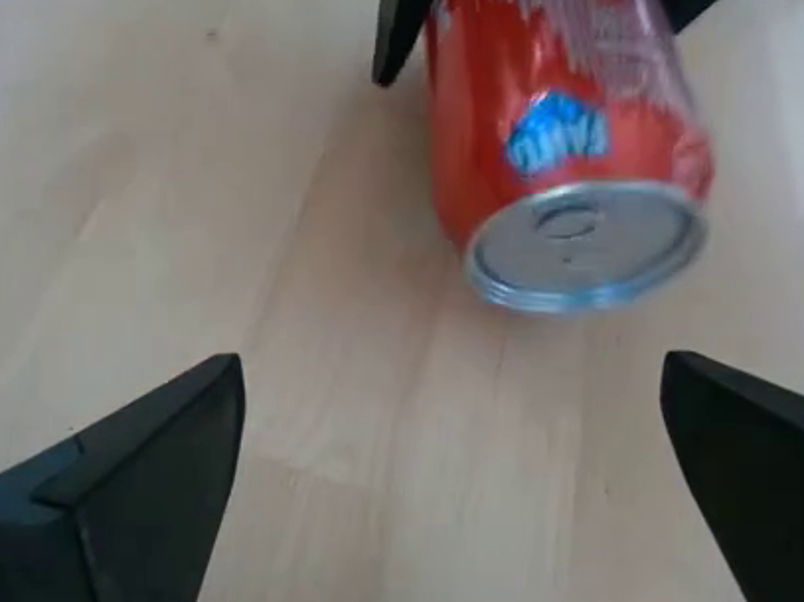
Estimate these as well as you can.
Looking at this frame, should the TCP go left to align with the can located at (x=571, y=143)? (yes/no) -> no
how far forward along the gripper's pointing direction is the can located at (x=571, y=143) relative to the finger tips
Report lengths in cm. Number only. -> 3.7
